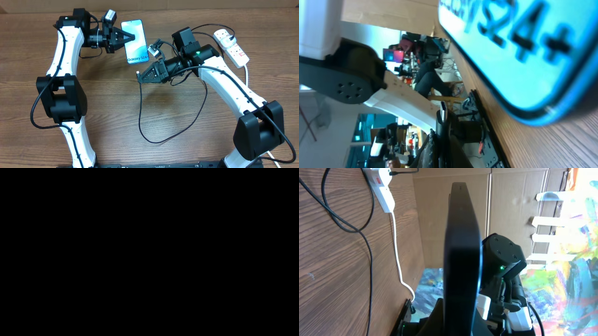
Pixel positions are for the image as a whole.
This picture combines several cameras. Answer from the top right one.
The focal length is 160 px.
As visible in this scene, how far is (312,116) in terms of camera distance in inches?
148.73

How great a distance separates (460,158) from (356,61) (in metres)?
0.23

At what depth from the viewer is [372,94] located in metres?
0.25

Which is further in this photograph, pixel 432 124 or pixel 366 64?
pixel 432 124

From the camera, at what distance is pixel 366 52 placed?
0.834ft

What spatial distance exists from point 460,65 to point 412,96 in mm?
436

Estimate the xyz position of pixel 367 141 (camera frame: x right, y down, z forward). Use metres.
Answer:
(-2.135, 1.533, 4.151)

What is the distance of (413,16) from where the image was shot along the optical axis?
75.3 cm

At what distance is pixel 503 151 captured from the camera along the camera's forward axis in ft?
1.34

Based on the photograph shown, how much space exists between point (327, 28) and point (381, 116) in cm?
486.2

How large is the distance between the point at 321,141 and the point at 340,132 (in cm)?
40.7

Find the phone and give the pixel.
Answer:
[512, 55]

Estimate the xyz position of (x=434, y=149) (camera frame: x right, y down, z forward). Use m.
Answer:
(-0.006, 0.030, 0.072)

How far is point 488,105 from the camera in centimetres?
48.7

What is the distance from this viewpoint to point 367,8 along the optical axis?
2.372ft

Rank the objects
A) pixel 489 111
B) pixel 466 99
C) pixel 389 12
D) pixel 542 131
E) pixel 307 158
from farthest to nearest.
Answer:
1. pixel 307 158
2. pixel 389 12
3. pixel 466 99
4. pixel 489 111
5. pixel 542 131

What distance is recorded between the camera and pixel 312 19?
0.18 m

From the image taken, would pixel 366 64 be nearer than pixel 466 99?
Yes
